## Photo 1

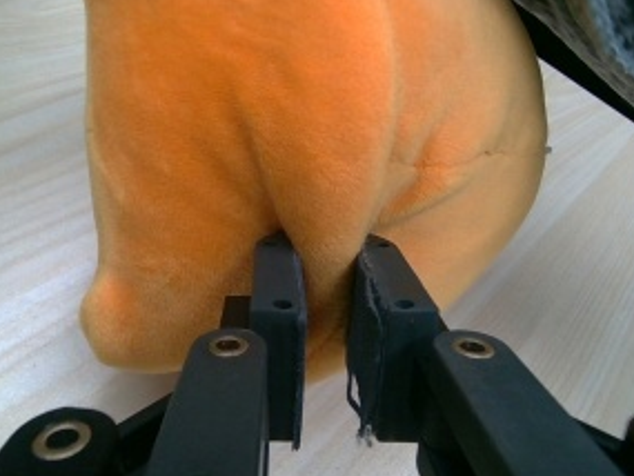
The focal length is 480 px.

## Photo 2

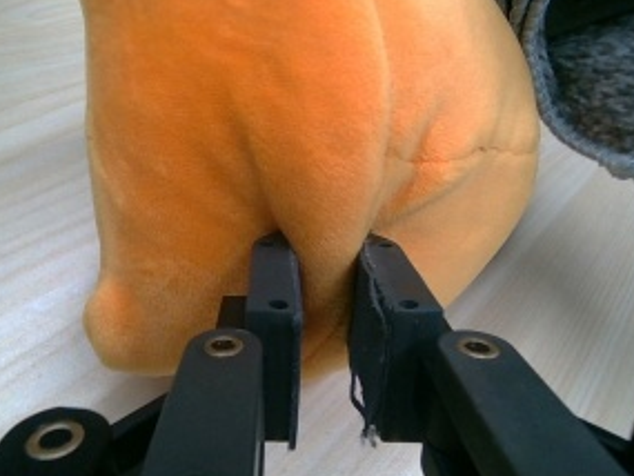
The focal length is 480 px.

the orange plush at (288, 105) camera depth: 0.08 meters
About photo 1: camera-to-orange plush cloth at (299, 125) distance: 0.08 meters
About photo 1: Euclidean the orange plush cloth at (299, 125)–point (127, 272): 0.04 meters
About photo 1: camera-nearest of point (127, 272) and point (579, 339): point (127, 272)
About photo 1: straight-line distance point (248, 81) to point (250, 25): 0.01 meters
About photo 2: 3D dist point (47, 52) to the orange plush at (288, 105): 0.19 meters
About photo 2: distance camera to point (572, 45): 0.14 meters
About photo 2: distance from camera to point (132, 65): 0.08 meters
